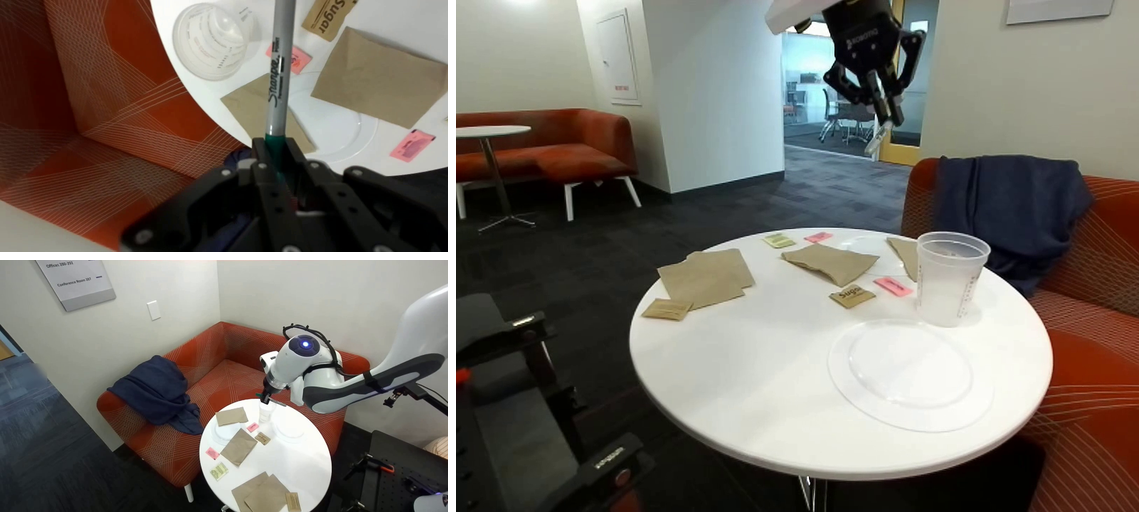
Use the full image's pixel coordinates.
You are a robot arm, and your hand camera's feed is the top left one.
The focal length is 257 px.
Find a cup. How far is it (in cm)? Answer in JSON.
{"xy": [209, 45], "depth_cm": 36.8}
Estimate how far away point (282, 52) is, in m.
0.150
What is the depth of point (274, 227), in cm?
7.9
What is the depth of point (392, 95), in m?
0.377
